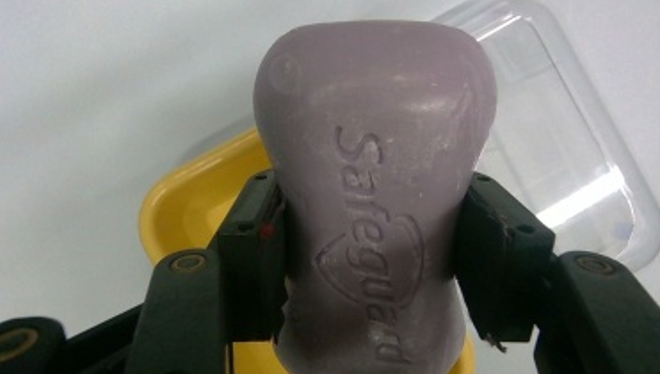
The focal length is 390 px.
How far away does the purple soap bar located at (374, 152) sit from the point where this was shot in centimetres?
7.7 centimetres
What's the camera depth reading for the yellow soap dish located at (177, 214) in centimetres?
16.0 centimetres
How far is pixel (50, 287) from me, looking through this camera in centimetres?
18.1 centimetres
Who is nearer to the camera, pixel (0, 24) or pixel (301, 139)?
Pixel (301, 139)
Length of the straight line joining the yellow soap dish located at (177, 214) and the purple soap bar located at (374, 152) in centimetres?
11.1 centimetres
Where along the depth axis is pixel (331, 166), counting from the camera in centimetres?
7.9 centimetres
